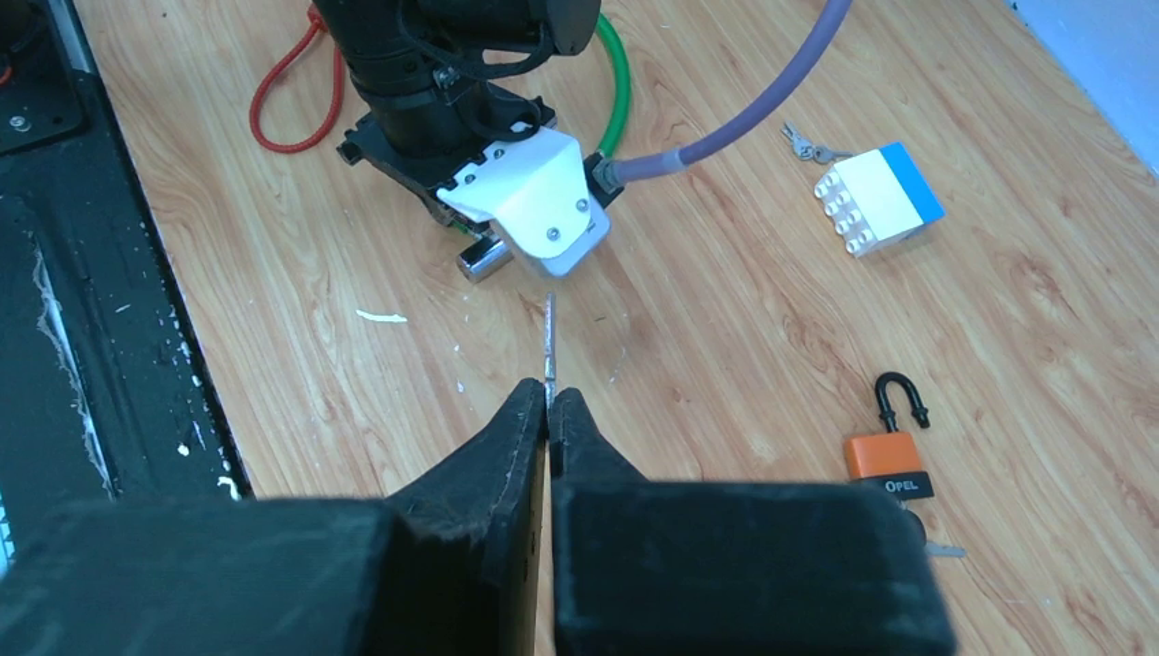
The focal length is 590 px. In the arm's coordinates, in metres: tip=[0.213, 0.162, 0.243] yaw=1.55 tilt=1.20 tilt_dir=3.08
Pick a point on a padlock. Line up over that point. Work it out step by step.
Padlock: pixel (883, 461)
Where the gripper would land: (525, 470)
Gap right in the picture ≈ 0.222 m
Gap up in the picture ≈ 0.005 m
Picture right, in the arm's axes = (cos(yaw), sin(yaw)) = (cos(1.55), sin(1.55)) = (0.021, 1.000)
Picture up, in the arm's axes = (-sin(yaw), cos(yaw)) = (-1.000, 0.021)
Move = gap right × picture right + gap up × picture up = 0.222 × (0.021, 1.000) + 0.005 × (-1.000, 0.021) = (0.000, 0.222) m
New position = tip + move = (0.213, 0.162) + (0.000, 0.222) = (0.213, 0.384) m
Distance to move = √(0.000² + 0.222²) = 0.222 m
Already lined up (within 0.02 m)? 0.222 ≥ 0.02, so no
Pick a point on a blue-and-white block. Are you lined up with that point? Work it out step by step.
Blue-and-white block: pixel (875, 192)
Where the gripper would land: (525, 470)
Gap right in the picture ≈ 0.239 m
Gap up in the picture ≈ 0.188 m
Picture right, in the arm's axes = (cos(yaw), sin(yaw)) = (cos(1.55), sin(1.55)) = (0.021, 1.000)
Picture up, in the arm's axes = (-sin(yaw), cos(yaw)) = (-1.000, 0.021)
Move = gap right × picture right + gap up × picture up = 0.239 × (0.021, 1.000) + 0.188 × (-1.000, 0.021) = (-0.183, 0.243) m
New position = tip + move = (0.213, 0.162) + (-0.183, 0.243) = (0.030, 0.405) m
Distance to move = √((-0.183)² + 0.243²) = 0.304 m
Lined up (within 0.02 m)? 0.304 ≥ 0.02, so no
